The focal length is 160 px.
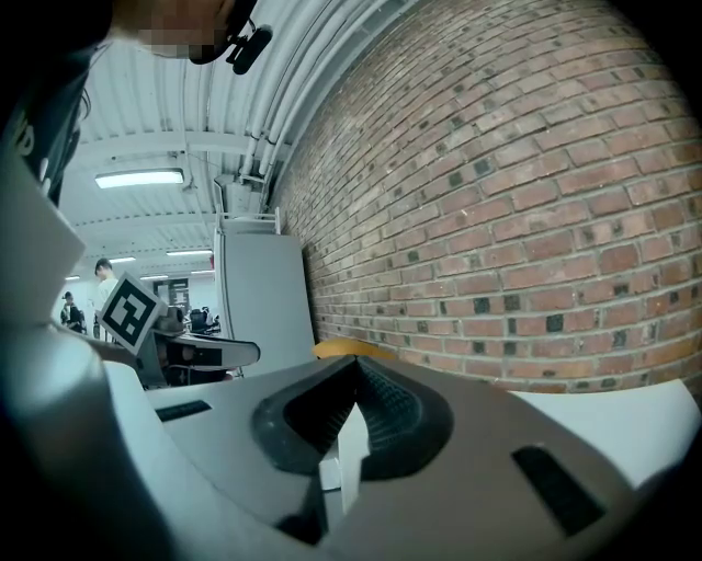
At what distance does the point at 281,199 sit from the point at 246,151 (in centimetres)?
67.3

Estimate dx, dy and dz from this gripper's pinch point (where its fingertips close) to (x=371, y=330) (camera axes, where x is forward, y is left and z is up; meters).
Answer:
(0.603, -0.079, -0.180)

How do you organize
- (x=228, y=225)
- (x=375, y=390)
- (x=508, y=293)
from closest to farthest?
(x=375, y=390)
(x=508, y=293)
(x=228, y=225)

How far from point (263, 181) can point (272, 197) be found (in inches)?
18.76

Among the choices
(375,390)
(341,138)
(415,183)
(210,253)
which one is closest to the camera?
(375,390)

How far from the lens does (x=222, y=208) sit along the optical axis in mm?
2015

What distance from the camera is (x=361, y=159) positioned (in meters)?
0.653

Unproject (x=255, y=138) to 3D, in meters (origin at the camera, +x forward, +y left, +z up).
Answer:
(1.054, 0.868, 1.213)

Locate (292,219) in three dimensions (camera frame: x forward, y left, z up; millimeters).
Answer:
(1404, 567, 528)

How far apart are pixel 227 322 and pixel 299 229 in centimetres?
85.1

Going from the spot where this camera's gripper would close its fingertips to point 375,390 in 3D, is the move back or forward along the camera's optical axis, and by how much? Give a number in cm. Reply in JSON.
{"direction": "back", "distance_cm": 2.3}

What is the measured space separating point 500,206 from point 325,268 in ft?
2.853

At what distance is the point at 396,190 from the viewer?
53.6 centimetres

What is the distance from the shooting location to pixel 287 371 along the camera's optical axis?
79mm

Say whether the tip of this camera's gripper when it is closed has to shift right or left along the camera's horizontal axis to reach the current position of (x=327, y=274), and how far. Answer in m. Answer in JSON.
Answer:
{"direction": "left", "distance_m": 0.155}

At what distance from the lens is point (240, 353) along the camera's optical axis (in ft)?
0.529

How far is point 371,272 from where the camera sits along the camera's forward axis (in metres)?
0.677

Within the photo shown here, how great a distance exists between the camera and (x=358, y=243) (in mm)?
727

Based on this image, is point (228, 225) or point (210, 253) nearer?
point (228, 225)

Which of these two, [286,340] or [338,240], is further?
[286,340]

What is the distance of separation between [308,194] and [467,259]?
3.639 ft

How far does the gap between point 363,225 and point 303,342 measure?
811 millimetres

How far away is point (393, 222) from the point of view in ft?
1.856

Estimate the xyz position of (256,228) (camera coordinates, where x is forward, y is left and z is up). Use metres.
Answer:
(1.520, 1.016, 0.509)

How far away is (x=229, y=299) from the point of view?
2.554 feet

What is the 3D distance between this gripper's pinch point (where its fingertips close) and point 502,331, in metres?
0.439

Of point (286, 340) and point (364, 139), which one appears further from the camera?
point (286, 340)
